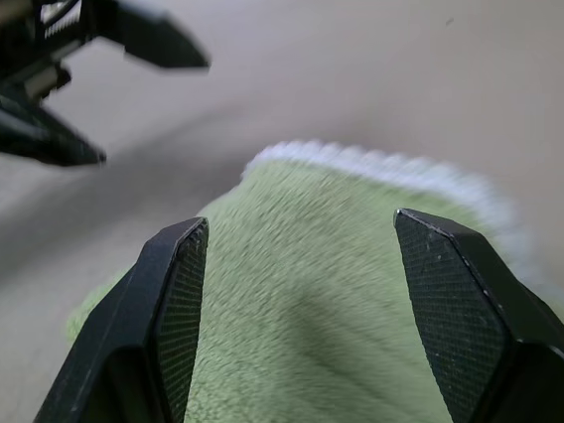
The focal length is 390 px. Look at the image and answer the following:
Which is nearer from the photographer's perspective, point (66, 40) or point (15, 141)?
point (15, 141)

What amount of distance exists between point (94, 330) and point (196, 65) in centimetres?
17.4

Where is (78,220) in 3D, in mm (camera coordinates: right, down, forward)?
(-127, 6, 240)

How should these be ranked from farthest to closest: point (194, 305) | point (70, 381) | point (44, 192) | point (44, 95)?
point (44, 192)
point (44, 95)
point (194, 305)
point (70, 381)

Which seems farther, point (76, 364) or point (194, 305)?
point (194, 305)

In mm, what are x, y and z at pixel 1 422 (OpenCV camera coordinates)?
(-122, 92, 165)

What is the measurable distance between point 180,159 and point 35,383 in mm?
149

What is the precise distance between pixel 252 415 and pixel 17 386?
125 millimetres

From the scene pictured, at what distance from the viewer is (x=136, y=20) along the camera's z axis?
0.624 ft

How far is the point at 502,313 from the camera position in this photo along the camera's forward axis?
0.205 feet

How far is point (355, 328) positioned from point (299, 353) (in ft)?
0.07

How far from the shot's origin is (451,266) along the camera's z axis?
0.07 meters

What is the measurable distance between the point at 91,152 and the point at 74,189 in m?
0.12

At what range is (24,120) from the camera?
13.5cm

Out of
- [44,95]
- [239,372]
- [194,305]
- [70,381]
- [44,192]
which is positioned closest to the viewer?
[70,381]

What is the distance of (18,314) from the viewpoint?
200mm

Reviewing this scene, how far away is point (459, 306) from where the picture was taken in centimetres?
7.3

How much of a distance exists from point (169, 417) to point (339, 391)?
0.07m

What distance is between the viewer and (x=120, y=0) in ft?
0.62

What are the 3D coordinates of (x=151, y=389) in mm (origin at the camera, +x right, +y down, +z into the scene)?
(-21, 29, 62)

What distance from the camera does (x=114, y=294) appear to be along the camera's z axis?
0.214ft

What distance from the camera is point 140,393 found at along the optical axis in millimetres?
61

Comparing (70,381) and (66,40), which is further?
(66,40)
